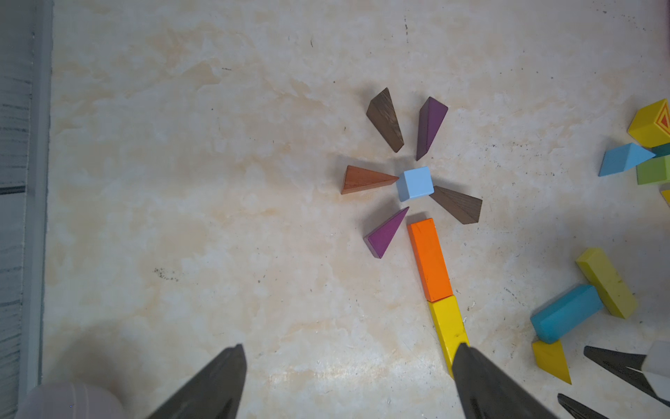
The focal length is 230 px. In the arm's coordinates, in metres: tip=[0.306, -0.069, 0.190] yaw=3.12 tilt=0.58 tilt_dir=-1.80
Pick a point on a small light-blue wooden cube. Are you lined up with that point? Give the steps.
Small light-blue wooden cube: at (415, 182)
Going straight down, the gripper lands at: (322, 284)
Gap right in the picture ≈ 0.101 m
Gap up in the picture ≈ 0.106 m
Picture right, in the arm's axes = (cos(yaw), sin(yaw)) = (cos(3.12), sin(3.12)) = (-1.000, 0.022)
Picture up, in the arm's axes = (-sin(yaw), cos(yaw)) = (-0.022, -1.000)
Move = gap right · picture right + gap up · picture up = 0.101 · (-1.000, 0.022) + 0.106 · (-0.022, -1.000) = (-0.103, -0.104) m
New position = tip + move = (0.306, -0.069) + (-0.103, -0.104) = (0.203, -0.173) m
Distance to move = √((-0.103)² + (-0.104)²) = 0.146 m
Lined up (within 0.02 m)? 0.146 ≥ 0.02, so no
